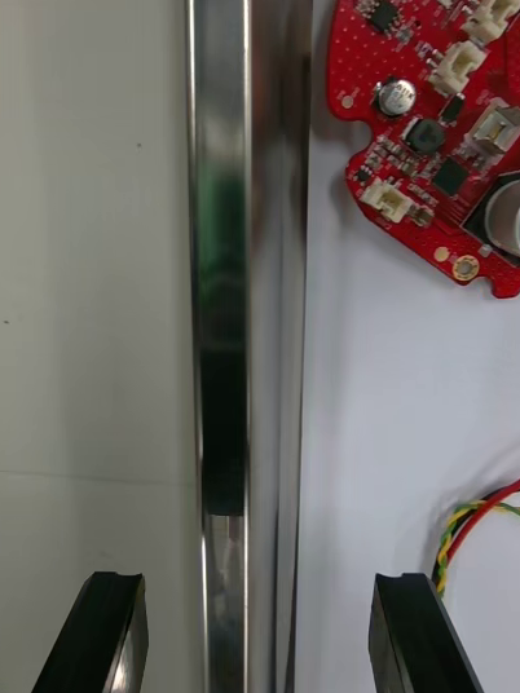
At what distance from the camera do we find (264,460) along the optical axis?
0.377ft

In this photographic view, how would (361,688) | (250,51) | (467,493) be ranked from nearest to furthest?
(250,51), (467,493), (361,688)

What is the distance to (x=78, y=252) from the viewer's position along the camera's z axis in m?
0.131

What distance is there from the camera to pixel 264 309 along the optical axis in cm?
10.4

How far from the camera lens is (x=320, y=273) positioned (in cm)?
12.4

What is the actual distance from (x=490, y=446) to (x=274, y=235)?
0.081 m

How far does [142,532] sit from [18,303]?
7.6cm

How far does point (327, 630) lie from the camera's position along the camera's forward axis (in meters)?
0.153

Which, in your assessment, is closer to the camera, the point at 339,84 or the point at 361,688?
the point at 339,84

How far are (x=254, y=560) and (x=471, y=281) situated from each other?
0.267 feet

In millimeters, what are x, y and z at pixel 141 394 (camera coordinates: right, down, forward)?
(-32, 13, 140)

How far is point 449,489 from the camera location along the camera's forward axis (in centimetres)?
13.7

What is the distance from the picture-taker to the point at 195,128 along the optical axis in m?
0.090

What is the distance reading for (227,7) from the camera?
84 millimetres

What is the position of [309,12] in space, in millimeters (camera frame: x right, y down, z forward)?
(11, -71, 106)

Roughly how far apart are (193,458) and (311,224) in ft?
0.235

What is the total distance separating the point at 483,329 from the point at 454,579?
2.90 inches

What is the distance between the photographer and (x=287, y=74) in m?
0.100

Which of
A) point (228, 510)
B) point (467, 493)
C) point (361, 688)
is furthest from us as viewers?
point (361, 688)

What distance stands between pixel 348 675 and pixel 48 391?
12.5 centimetres

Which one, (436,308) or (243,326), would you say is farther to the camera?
(436,308)

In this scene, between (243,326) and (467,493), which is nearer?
(243,326)

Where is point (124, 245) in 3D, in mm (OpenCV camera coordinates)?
(-34, -26, 129)
